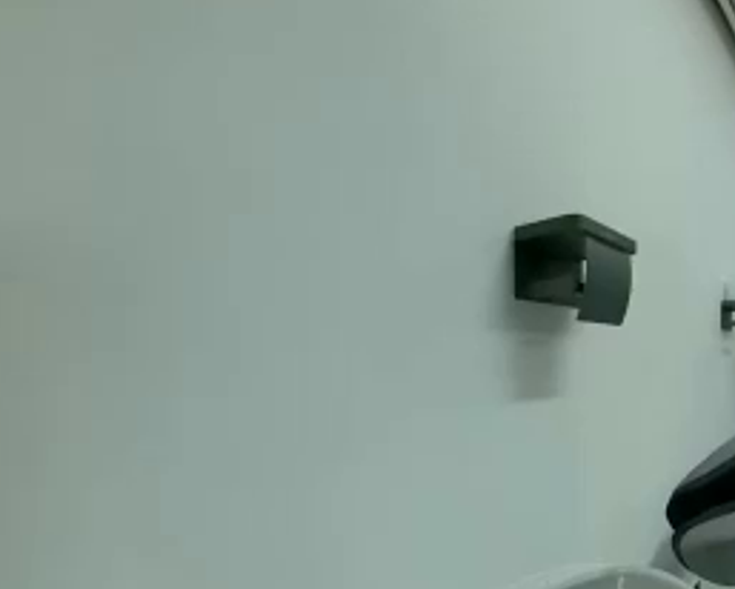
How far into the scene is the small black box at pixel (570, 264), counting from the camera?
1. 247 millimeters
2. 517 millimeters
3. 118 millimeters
2. 517 millimeters
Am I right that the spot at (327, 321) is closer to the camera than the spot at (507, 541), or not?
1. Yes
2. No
1. Yes
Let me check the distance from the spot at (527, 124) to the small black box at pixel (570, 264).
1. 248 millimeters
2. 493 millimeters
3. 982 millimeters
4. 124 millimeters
1. 248 millimeters
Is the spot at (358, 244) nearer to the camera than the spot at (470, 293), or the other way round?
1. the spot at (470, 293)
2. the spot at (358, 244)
2. the spot at (358, 244)
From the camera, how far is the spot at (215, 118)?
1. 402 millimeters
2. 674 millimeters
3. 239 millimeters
1. 402 millimeters
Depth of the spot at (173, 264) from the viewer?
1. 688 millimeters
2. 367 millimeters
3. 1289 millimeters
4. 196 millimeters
2. 367 millimeters
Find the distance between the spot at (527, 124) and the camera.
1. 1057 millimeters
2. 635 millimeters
2. 635 millimeters
